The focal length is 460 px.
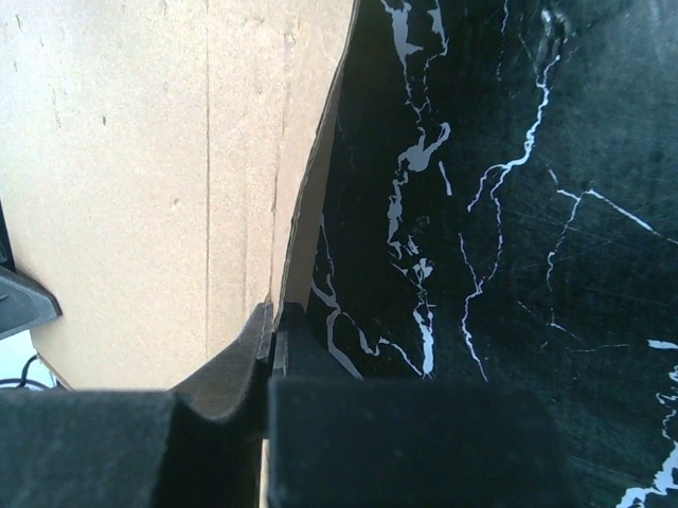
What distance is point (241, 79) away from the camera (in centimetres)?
14.2

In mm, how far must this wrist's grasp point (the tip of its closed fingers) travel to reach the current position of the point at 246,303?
22

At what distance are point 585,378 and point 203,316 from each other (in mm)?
135

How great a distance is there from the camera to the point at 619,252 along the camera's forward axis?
4.92 inches

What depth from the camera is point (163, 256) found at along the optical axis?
0.627 ft

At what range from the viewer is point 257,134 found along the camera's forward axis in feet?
0.475

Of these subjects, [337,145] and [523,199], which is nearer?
[523,199]

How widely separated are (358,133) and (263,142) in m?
0.042

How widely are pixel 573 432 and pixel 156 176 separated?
0.570ft

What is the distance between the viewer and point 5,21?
8.70 inches

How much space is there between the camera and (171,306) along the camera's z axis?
197mm

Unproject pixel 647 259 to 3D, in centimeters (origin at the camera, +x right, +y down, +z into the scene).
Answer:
(7.7, 0.2, 12.1)

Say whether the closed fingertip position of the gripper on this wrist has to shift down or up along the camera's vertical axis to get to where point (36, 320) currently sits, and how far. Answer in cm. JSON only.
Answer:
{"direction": "down", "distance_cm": 2.1}

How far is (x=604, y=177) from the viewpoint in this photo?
0.402 feet

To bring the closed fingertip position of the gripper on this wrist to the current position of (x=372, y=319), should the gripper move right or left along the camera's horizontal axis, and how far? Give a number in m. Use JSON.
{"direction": "right", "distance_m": 0.033}

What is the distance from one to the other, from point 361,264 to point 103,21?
0.461 ft

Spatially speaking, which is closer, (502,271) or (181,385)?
(181,385)

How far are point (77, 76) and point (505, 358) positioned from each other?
210 mm

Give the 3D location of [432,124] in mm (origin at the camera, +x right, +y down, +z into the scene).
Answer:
(30, -42, 150)

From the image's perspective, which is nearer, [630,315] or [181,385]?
[181,385]

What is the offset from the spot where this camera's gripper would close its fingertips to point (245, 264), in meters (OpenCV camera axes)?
(-0.014, -0.016, 0.014)

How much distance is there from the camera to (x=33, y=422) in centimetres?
3.0

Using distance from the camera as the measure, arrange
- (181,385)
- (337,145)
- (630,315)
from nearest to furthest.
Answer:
(181,385)
(630,315)
(337,145)

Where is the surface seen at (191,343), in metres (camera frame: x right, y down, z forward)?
(-0.064, 0.039, 0.194)

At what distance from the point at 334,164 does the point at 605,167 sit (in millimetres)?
95

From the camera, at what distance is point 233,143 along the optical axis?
15.2 centimetres

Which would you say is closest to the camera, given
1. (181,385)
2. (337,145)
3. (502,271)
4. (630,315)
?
(181,385)
